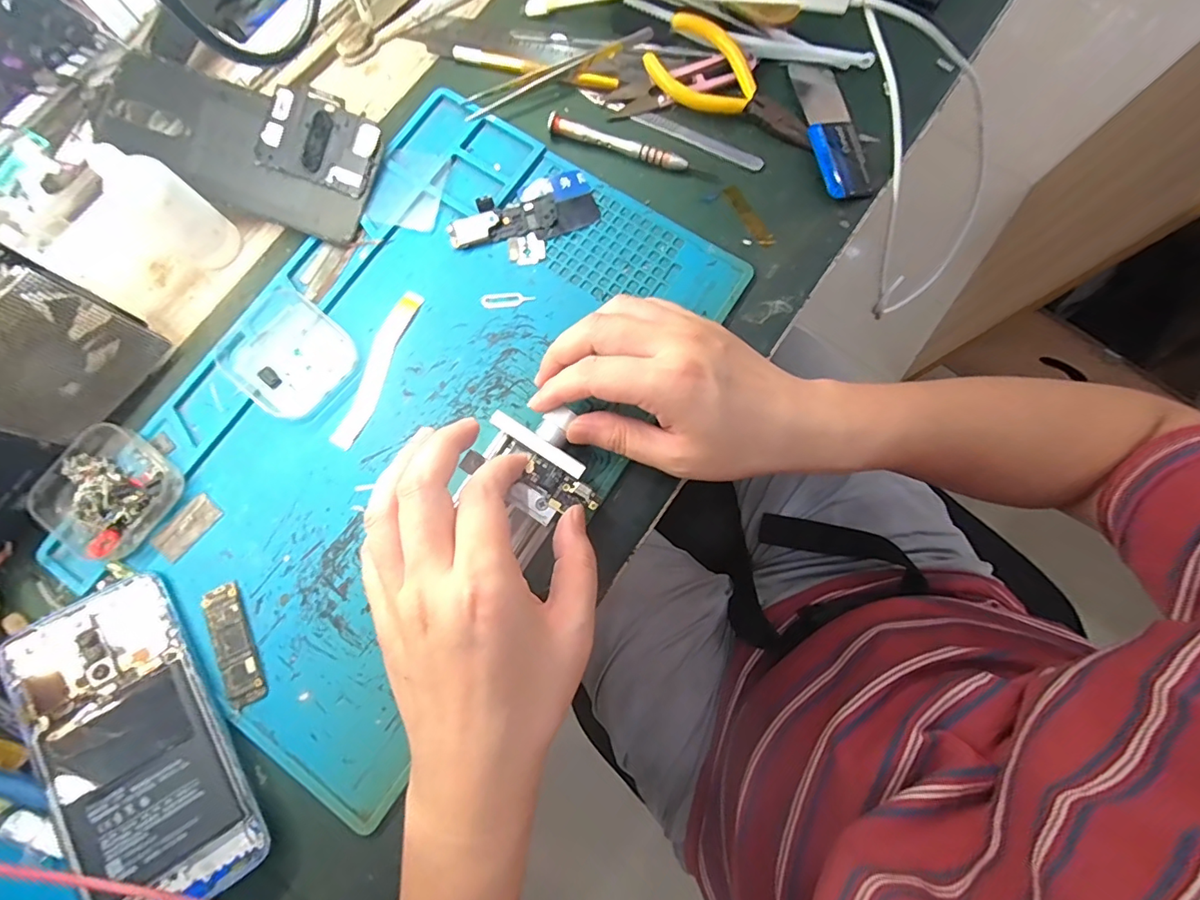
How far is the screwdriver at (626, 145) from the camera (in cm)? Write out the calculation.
Edge pixels: (547, 122), (690, 170)
Real size across the line of sight ≈ 9.8 cm
Size in pixels = √((690 − 547)² + (170 − 122)²) = 151 px
Focal length ≈ 510 px
Distance from the camera = focal length × real size ÷ size in pixels = 510 × 9.8 ÷ 151 = 33.1 cm
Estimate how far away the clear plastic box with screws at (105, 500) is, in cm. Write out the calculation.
Edge pixels: (151, 443), (63, 544)
Real size across the line of sight ≈ 7.6 cm
Size in pixels = √((151 − 63)² + (544 − 443)²) = 134 px
Distance from the camera = focal length × real size ÷ size in pixels = 510 × 7.6 ÷ 134 = 28.9 cm
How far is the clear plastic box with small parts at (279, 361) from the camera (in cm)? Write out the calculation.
Edge pixels: (245, 314), (331, 394)
Real size across the line of sight ≈ 7.0 cm
Size in pixels = √((331 − 245)² + (394 − 314)²) = 117 px
Distance from the camera = focal length × real size ÷ size in pixels = 510 × 7.0 ÷ 117 = 30.5 cm
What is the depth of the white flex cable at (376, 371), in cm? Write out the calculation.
Edge pixels: (411, 291), (341, 449)
Real size across the line of sight ≈ 10.4 cm
Size in pixels = √((411 − 341)² + (449 − 291)²) = 173 px
Distance from the camera = focal length × real size ÷ size in pixels = 510 × 10.4 ÷ 173 = 30.7 cm
